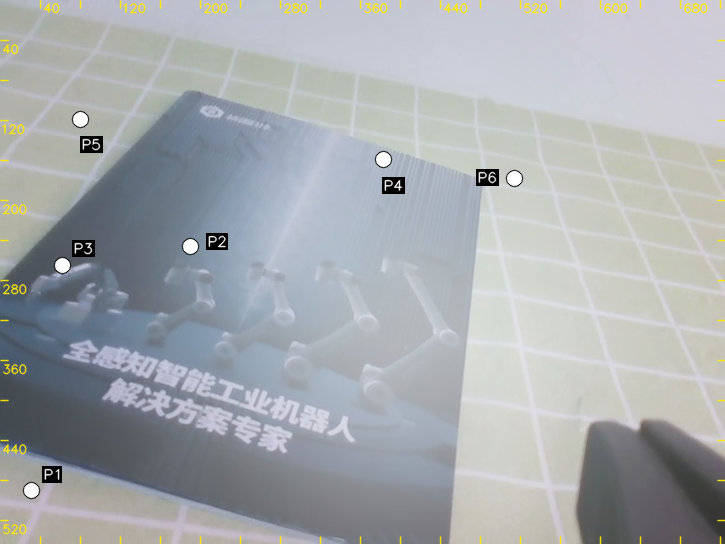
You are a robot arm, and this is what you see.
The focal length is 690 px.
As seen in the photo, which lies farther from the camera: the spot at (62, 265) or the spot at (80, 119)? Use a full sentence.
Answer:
Of the spot at (62, 265) and the spot at (80, 119), the more remote from the camera is the spot at (80, 119).
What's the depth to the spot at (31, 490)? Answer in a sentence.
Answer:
The distance between the camera and the spot at (31, 490) comes out to 24.5 cm.
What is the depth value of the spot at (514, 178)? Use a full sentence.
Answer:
Looking through the camera, the spot at (514, 178) is about 48.6 cm away.
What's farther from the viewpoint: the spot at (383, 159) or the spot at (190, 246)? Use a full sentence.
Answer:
Between the spot at (383, 159) and the spot at (190, 246), the one lying at greater depth is the spot at (383, 159).
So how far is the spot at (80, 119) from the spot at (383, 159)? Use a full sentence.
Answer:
The direct distance between the spot at (80, 119) and the spot at (383, 159) works out to 19.2 cm.
